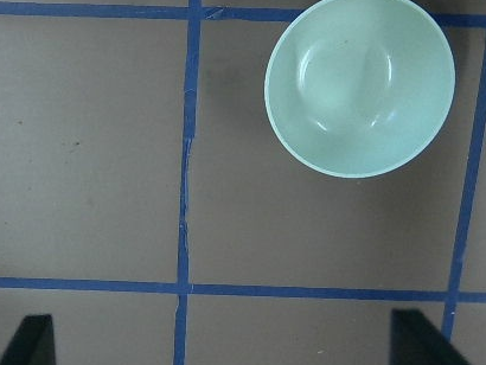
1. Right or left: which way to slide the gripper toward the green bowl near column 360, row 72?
right
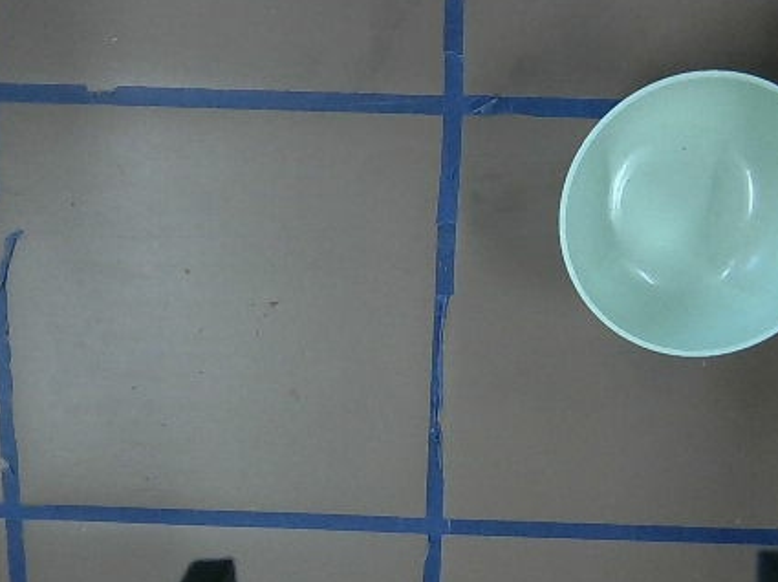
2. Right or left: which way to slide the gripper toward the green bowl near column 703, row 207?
right
